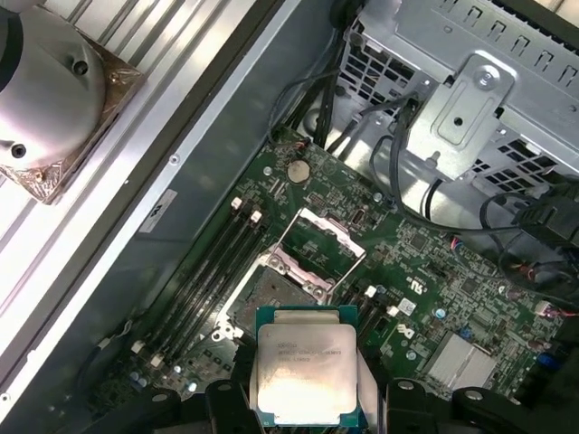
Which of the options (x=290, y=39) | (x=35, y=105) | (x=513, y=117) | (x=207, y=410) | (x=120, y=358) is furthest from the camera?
(x=120, y=358)

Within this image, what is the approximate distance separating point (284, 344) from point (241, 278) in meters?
0.17

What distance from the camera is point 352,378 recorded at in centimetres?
15.3

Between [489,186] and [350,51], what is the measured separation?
7.11 inches

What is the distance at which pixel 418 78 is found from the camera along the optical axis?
256 millimetres

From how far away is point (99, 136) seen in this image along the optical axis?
1.153 feet

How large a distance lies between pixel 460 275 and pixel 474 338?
0.06 m

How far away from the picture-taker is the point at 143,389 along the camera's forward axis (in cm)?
31.2

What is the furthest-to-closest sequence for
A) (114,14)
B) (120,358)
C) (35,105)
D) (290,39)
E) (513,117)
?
(114,14) > (120,358) > (35,105) > (513,117) > (290,39)

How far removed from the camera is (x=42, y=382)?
0.22m

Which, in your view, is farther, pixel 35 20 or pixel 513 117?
pixel 35 20

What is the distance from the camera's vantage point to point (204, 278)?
0.32 metres

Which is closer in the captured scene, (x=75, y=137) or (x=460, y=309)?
(x=460, y=309)

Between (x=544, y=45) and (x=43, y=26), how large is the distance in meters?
0.39

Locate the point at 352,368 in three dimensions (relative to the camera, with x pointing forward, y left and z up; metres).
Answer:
(0.153, -0.028, -0.063)

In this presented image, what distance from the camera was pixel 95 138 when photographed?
1.142ft

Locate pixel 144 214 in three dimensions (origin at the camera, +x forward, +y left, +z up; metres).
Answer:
(0.173, 0.069, 0.003)

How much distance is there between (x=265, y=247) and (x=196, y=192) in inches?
3.60

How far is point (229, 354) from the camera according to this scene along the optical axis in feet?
1.03

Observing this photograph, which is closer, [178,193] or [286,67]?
[178,193]

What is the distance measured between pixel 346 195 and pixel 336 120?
0.08 m

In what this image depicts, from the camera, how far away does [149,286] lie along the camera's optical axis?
29.7 cm

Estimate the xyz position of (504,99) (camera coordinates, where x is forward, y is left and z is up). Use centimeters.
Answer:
(24.3, -14.9, 8.3)
